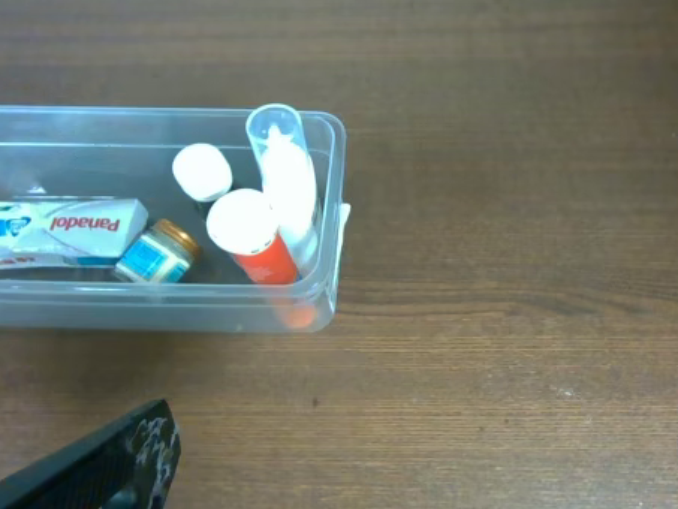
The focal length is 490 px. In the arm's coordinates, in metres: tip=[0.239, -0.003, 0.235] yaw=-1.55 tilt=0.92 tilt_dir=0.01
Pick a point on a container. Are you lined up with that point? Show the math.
Container: at (130, 307)
Spot straight below the gripper: (405, 484)
Offset right in the image ~ -0.176 m
Offset up in the image ~ 0.097 m
Image right, in the arm's axes = (cos(yaw), sin(yaw)) = (cos(-1.55), sin(-1.55)) = (0.021, -1.000)
Image up, in the arm's axes = (-sin(yaw), cos(yaw)) = (1.000, 0.021)
Move = offset right * image right + offset up * image up = -0.176 * (0.021, -1.000) + 0.097 * (1.000, 0.021) = (0.093, 0.178) m
New position = tip + move = (0.239, -0.003) + (0.093, 0.178) = (0.332, 0.175) m
Distance to move = sqrt(0.093**2 + 0.178**2) = 0.201 m
Lined up (within 0.02 m)? 0.201 >= 0.02, so no
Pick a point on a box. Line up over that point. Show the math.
Box: at (50, 231)
Spot straight below the gripper: (405, 484)
Offset right in the image ~ -0.266 m
Offset up in the image ~ 0.164 m
Image right, in the arm's axes = (cos(yaw), sin(yaw)) = (cos(-1.55), sin(-1.55)) = (0.021, -1.000)
Image up, in the arm's axes = (-sin(yaw), cos(yaw)) = (1.000, 0.021)
Move = offset right * image right + offset up * image up = -0.266 * (0.021, -1.000) + 0.164 * (1.000, 0.021) = (0.158, 0.269) m
New position = tip + move = (0.239, -0.003) + (0.158, 0.269) = (0.397, 0.266) m
Distance to move = sqrt(0.158**2 + 0.269**2) = 0.312 m
Lined up to begin with (within 0.02 m)? 0.312 >= 0.02, so no
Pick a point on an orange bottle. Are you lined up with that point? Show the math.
Orange bottle: at (258, 240)
Spot straight below the gripper: (405, 484)
Offset right in the image ~ -0.074 m
Offset up in the image ~ 0.102 m
Image right, in the arm's axes = (cos(yaw), sin(yaw)) = (cos(-1.55), sin(-1.55)) = (0.021, -1.000)
Image up, in the arm's axes = (-sin(yaw), cos(yaw)) = (1.000, 0.021)
Move = offset right * image right + offset up * image up = -0.074 * (0.021, -1.000) + 0.102 * (1.000, 0.021) = (0.100, 0.076) m
New position = tip + move = (0.239, -0.003) + (0.100, 0.076) = (0.339, 0.073) m
Distance to move = sqrt(0.100**2 + 0.076**2) = 0.126 m
Lined up (within 0.02 m)? 0.126 >= 0.02, so no
